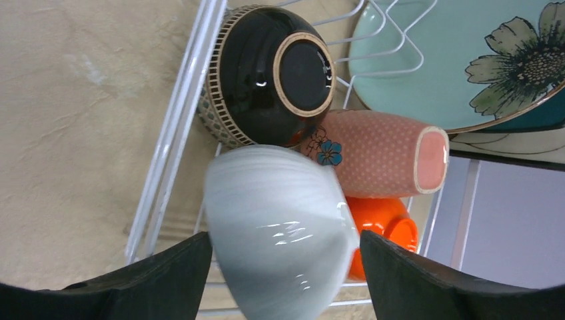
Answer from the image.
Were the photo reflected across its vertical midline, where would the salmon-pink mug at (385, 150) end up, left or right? Left
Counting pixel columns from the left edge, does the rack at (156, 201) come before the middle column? Yes
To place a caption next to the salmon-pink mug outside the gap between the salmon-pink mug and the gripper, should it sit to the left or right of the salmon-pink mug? Right
